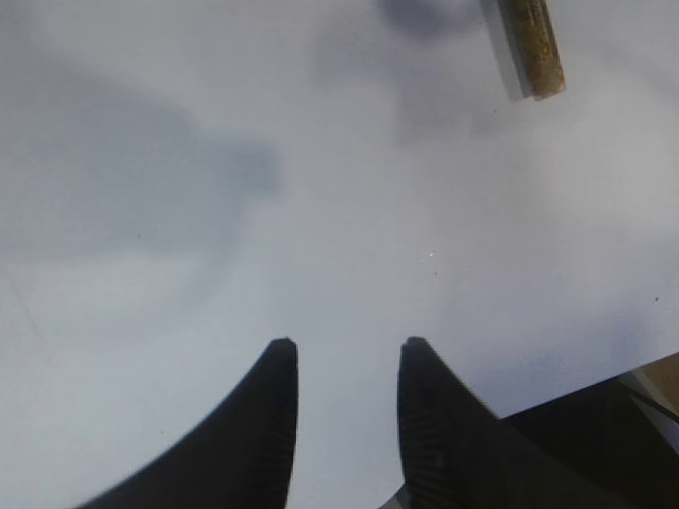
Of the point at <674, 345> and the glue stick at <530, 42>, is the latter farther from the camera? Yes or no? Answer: No
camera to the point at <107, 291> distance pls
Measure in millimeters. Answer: Measured from the camera, the point at <107, 291> is 225 millimeters away.
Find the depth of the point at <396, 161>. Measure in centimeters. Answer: In camera coordinates, the point at <396, 161> has a depth of 23 centimeters.
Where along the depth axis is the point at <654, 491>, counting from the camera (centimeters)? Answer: Along the camera's viewing axis, the point at <654, 491> is 44 centimeters out.
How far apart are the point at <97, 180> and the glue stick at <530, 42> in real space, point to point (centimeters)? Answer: Between the point at <97, 180> and the glue stick at <530, 42>, the distance is 19 centimeters.
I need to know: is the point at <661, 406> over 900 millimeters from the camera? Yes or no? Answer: No
